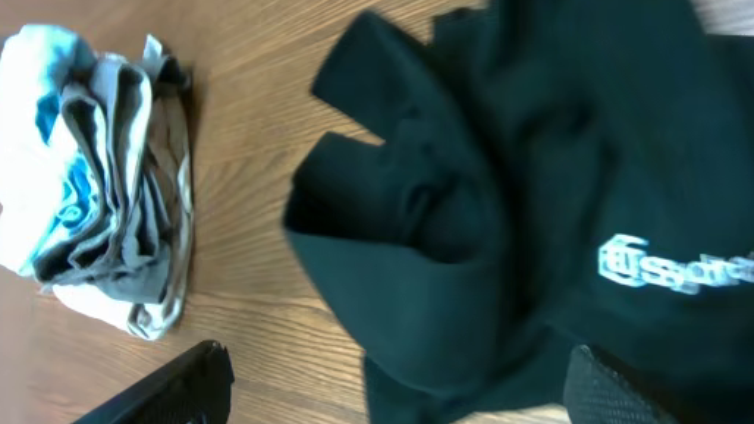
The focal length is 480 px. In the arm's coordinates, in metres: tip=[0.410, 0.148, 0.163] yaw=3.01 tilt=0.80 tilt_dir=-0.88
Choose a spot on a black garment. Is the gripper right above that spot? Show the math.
Black garment: at (583, 122)
Spot straight below the gripper: (600, 294)
Gap right in the picture ≈ 0.000 m
Gap up in the picture ≈ 0.076 m
Picture right, in the arm's axes = (cos(yaw), sin(yaw)) = (cos(3.01), sin(3.01)) = (-0.991, 0.131)
Picture up, in the arm's axes = (-sin(yaw), cos(yaw)) = (-0.131, -0.991)
Move = gap right × picture right + gap up × picture up = 0.000 × (-0.991, 0.131) + 0.076 × (-0.131, -0.991) = (-0.010, -0.075) m
New position = tip + move = (0.410, 0.148) + (-0.010, -0.075) = (0.400, 0.073) m
Distance to move = √((-0.010)² + (-0.075)²) = 0.076 m
Lined up (within 0.02 m)? 0.076 ≥ 0.02, so no
